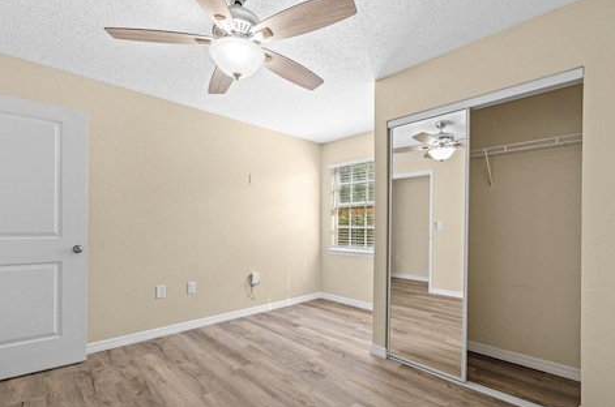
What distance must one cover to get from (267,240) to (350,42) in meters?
2.63

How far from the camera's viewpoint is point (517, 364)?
2.43 metres

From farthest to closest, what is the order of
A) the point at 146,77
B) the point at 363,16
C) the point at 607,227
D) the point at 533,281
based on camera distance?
the point at 146,77 > the point at 533,281 > the point at 363,16 > the point at 607,227

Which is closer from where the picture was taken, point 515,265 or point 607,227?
point 607,227

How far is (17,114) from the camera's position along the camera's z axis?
2459mm

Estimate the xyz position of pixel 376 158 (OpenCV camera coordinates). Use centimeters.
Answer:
(63, -39, 283)

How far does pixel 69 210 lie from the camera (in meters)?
2.59

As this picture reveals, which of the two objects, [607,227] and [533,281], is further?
[533,281]

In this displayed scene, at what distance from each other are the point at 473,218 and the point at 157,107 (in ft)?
10.9

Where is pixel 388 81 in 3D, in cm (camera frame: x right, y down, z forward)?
(72, -106, 282)

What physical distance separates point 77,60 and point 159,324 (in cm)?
249

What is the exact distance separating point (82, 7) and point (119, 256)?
6.58 ft

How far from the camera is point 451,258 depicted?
2443mm

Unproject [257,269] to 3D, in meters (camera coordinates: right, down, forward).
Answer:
(-0.66, 0.90, 4.03)

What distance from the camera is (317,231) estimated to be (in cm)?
482

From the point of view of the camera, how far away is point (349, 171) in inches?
181

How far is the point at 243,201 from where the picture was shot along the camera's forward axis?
3951 millimetres

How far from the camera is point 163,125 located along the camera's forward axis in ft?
11.0

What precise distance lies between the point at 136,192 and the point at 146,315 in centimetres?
124

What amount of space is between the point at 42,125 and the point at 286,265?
9.72 ft

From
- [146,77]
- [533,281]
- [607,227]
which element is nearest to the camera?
[607,227]

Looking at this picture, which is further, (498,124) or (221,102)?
(221,102)

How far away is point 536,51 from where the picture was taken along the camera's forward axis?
201cm
